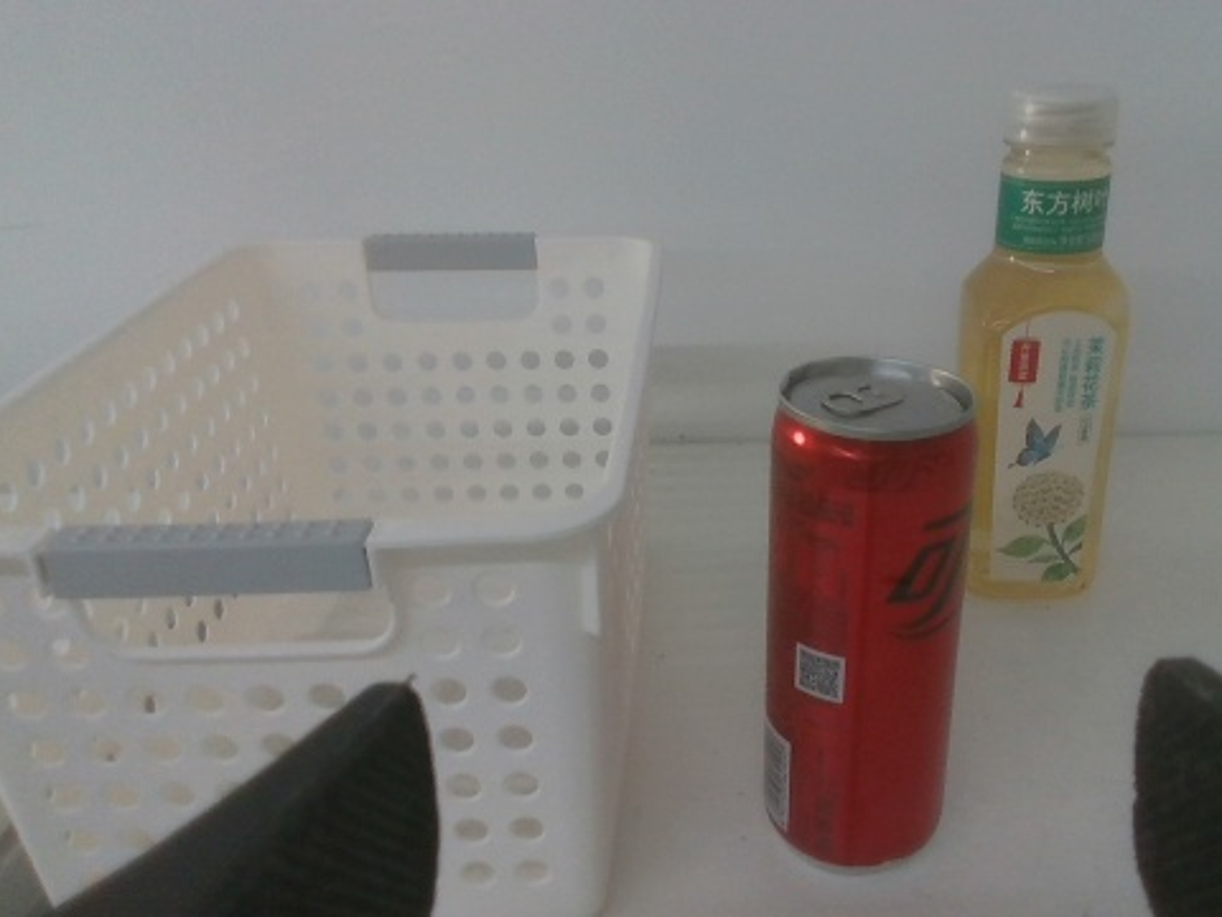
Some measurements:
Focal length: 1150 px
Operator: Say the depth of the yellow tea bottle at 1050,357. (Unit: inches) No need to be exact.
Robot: 17 inches
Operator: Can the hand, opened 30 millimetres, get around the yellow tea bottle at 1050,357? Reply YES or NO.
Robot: NO
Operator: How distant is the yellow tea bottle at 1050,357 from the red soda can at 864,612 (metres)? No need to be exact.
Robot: 0.17 metres
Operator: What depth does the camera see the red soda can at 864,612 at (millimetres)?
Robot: 305 millimetres
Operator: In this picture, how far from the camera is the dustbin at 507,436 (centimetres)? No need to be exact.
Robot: 53 centimetres
